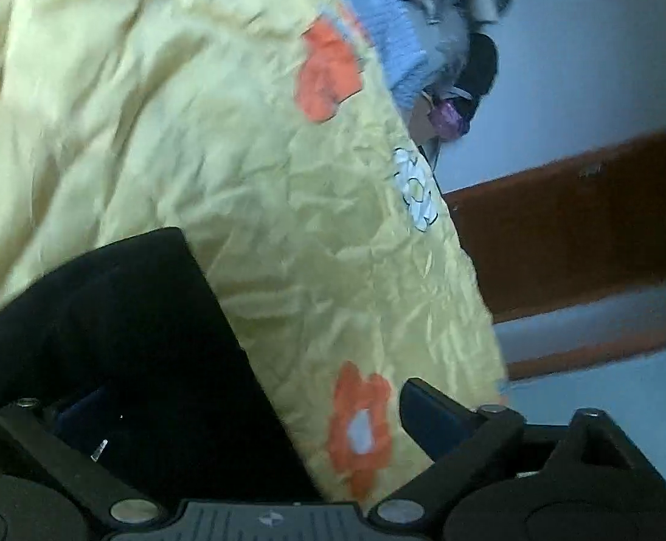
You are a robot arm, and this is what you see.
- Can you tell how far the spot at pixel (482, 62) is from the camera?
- roughly 185.4 centimetres
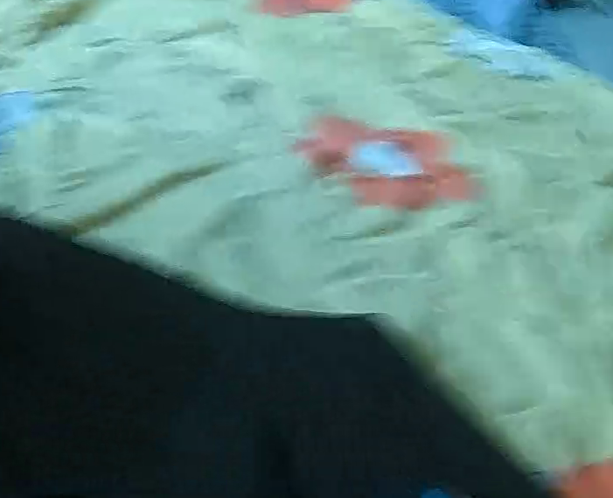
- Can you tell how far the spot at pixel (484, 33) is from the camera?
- roughly 60.2 centimetres
